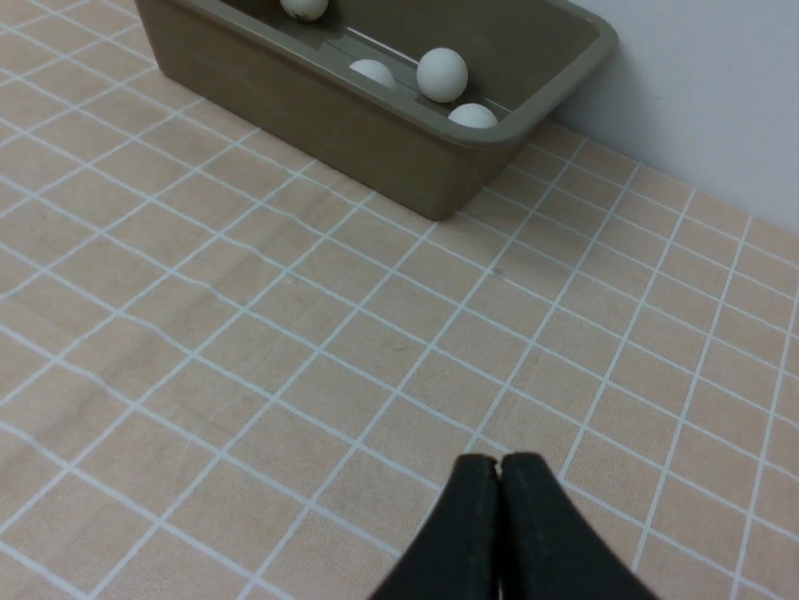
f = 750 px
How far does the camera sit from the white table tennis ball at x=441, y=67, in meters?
0.581
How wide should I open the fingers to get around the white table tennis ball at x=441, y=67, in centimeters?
4.0
